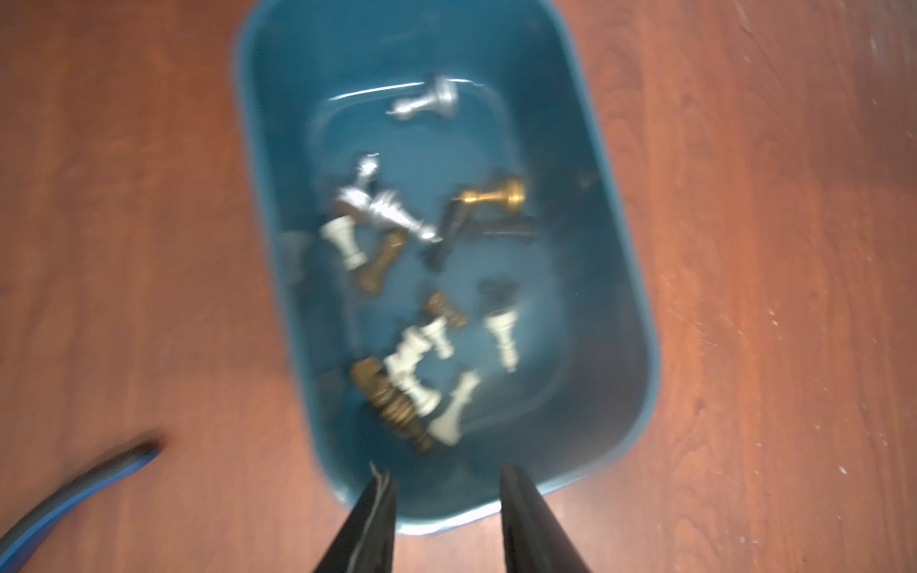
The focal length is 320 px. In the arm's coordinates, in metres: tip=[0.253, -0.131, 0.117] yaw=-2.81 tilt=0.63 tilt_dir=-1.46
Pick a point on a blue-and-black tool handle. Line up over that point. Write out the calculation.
Blue-and-black tool handle: pixel (73, 490)
Where the gripper would land: (429, 408)
Error right in the picture ≈ -0.180 m
Error up in the picture ≈ -0.032 m
Picture right, in the arm's axes = (cos(yaw), sin(yaw)) = (cos(-2.81), sin(-2.81)) = (-0.946, -0.326)
Picture up, in the arm's axes = (-sin(yaw), cos(yaw)) = (0.326, -0.946)
Move = error right × picture right + error up × picture up = -0.180 × (-0.946, -0.326) + (-0.032) × (0.326, -0.946) = (0.160, 0.089) m
New position = tip + move = (0.253, -0.131) + (0.160, 0.089) = (0.413, -0.042) m
Length of the move = √(0.160² + 0.089²) = 0.183 m
Already lined up (within 0.02 m)? 0.183 ≥ 0.02, so no
